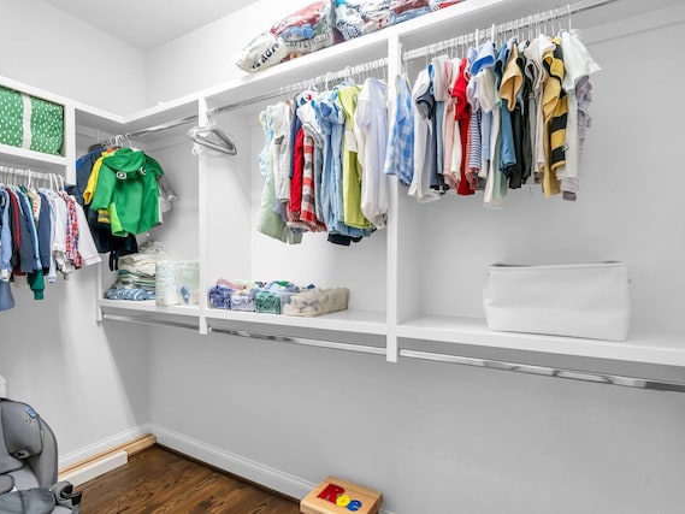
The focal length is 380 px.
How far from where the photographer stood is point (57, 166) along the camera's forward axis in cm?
209

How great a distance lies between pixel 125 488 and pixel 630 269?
270 centimetres

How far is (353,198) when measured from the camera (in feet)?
4.63

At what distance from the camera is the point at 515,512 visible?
150 cm

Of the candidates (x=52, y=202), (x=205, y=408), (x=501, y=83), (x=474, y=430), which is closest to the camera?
(x=501, y=83)

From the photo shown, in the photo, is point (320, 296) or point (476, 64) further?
point (320, 296)

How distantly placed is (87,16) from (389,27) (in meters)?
2.06

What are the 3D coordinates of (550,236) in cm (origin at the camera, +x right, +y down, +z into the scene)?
(79, -8, 140)

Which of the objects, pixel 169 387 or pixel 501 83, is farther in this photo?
pixel 169 387

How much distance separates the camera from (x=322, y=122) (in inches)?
57.1

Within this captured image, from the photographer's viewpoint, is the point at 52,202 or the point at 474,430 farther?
the point at 52,202

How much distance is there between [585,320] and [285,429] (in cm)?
164

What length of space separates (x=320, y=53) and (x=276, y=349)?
1.50 metres

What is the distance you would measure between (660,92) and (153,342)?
3.07m

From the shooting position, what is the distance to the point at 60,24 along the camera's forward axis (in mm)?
2342

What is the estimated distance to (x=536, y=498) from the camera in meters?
1.45

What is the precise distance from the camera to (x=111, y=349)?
8.46 ft

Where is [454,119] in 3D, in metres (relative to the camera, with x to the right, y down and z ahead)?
(0.37, -0.45, 1.23)

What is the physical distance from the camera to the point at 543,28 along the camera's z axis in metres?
1.34

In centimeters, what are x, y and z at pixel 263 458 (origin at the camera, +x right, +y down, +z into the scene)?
(-45, 115, 220)

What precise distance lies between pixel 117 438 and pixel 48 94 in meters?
2.10

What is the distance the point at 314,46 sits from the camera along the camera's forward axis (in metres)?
1.65

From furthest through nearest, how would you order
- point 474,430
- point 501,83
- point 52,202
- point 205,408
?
1. point 205,408
2. point 52,202
3. point 474,430
4. point 501,83
